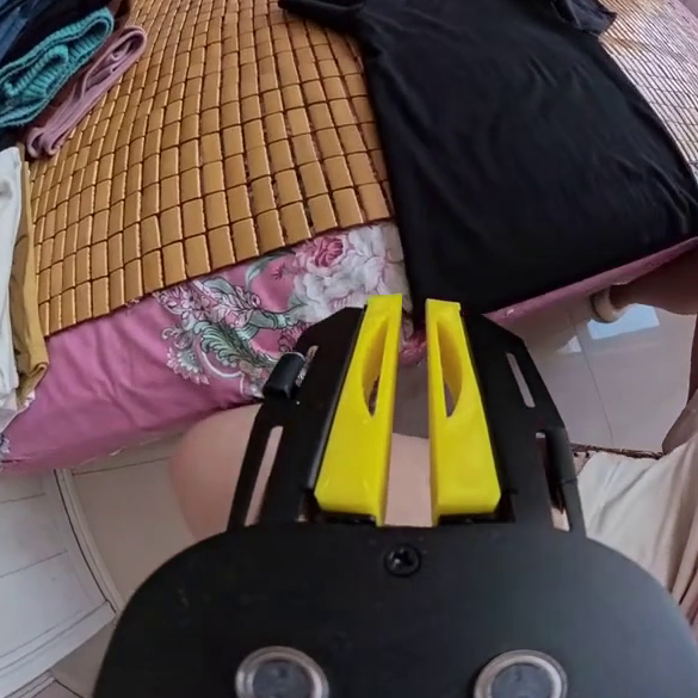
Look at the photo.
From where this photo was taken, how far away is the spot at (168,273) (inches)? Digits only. 12.0
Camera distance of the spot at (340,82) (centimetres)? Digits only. 31.9
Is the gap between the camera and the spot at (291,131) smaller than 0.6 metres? yes
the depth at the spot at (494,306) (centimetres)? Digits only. 28.3
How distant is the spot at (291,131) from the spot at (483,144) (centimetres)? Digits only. 20.9
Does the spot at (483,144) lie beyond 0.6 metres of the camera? no
